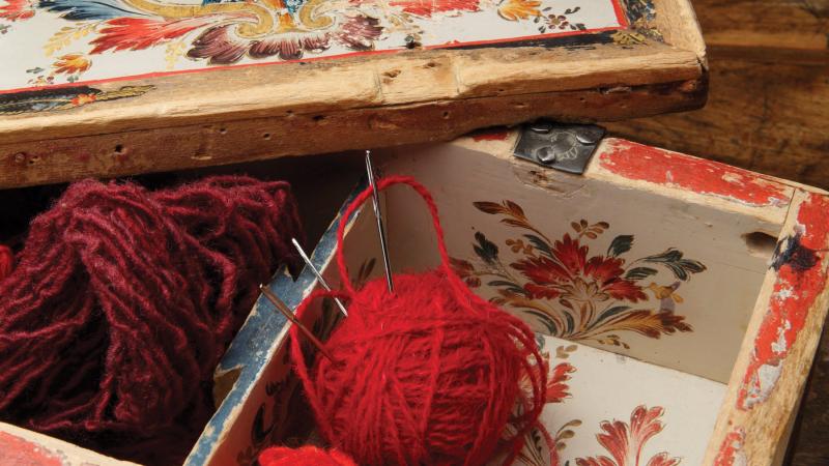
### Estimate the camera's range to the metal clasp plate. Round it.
48 centimeters

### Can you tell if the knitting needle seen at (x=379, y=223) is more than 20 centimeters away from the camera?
yep

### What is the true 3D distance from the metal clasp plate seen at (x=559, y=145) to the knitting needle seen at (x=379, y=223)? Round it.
7 centimeters

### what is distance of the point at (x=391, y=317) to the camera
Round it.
45 centimeters

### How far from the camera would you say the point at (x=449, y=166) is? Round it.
49 centimeters

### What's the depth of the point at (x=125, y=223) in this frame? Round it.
43 centimeters

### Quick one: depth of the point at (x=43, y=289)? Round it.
44 centimeters

